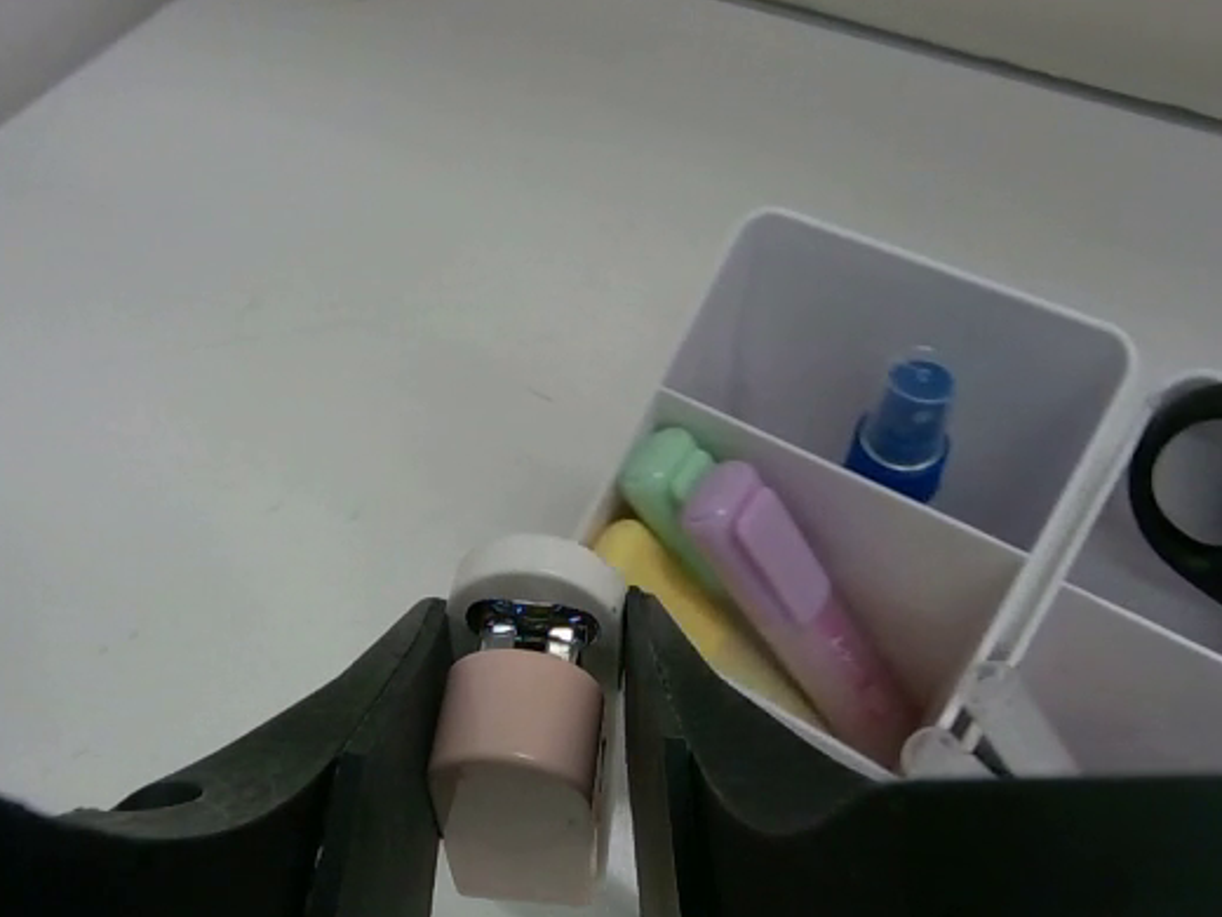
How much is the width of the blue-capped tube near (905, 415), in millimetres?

Just about 18 millimetres.

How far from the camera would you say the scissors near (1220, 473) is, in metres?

The scissors near (1220, 473) sits about 0.189 metres away.

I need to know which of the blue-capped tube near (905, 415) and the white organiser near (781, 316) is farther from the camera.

Probably the white organiser.

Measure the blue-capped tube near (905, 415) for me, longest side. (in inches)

Approximately 1.2 inches.

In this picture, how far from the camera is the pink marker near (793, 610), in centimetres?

About 22.8 centimetres.

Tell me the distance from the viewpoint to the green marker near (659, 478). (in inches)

8.9 inches or so.

